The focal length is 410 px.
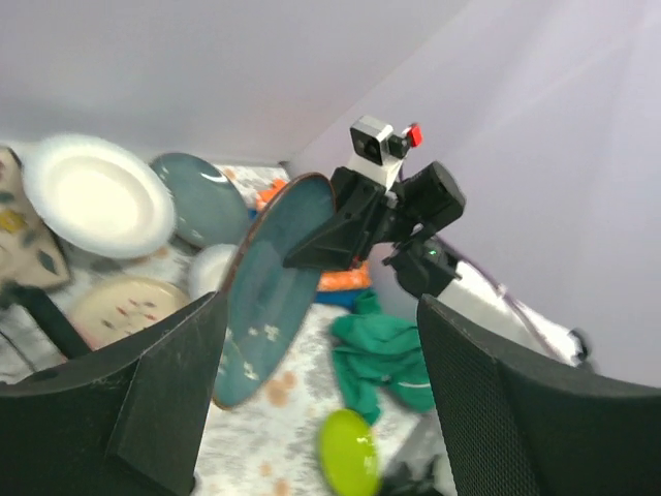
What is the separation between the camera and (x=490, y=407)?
0.268 feet

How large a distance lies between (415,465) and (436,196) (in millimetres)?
643

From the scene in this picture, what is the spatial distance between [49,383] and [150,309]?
54.8 cm

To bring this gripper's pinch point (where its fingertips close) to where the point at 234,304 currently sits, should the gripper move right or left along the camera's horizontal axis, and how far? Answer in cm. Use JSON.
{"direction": "left", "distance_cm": 6.7}

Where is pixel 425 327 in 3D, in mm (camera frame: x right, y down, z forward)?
(34, 25, 133)

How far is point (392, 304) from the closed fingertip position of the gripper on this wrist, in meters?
0.875

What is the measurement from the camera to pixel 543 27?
2.479 ft

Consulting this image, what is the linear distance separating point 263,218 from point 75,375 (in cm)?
23.5

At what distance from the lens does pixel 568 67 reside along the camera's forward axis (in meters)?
0.744

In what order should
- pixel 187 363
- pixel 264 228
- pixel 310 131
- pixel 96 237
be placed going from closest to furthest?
1. pixel 187 363
2. pixel 264 228
3. pixel 96 237
4. pixel 310 131

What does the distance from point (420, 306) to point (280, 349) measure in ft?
0.915

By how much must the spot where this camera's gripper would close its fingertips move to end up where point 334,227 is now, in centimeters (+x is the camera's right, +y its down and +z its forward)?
(1.3, -4.2, 25.4)

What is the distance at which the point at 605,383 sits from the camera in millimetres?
67

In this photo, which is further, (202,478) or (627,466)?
(202,478)

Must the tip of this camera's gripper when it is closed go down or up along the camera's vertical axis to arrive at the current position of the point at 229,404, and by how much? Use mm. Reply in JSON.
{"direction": "down", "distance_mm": 104}

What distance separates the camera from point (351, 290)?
3.068 ft

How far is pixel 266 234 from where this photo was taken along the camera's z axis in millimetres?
323

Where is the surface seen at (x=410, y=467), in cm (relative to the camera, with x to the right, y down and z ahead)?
(17.8, 43.4, 80.9)

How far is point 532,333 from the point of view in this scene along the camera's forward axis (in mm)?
483

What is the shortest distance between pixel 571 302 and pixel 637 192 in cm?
23.1

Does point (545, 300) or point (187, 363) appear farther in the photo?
point (545, 300)

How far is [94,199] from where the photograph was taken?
58.9 centimetres

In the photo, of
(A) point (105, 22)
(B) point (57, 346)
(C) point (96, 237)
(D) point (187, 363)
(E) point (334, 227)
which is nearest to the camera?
(D) point (187, 363)

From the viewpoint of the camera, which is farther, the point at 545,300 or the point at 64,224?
the point at 545,300

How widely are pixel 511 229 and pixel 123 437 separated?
87.8cm

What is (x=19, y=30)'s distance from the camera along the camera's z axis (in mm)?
451

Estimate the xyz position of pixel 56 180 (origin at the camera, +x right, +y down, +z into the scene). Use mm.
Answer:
(-363, -97, 547)
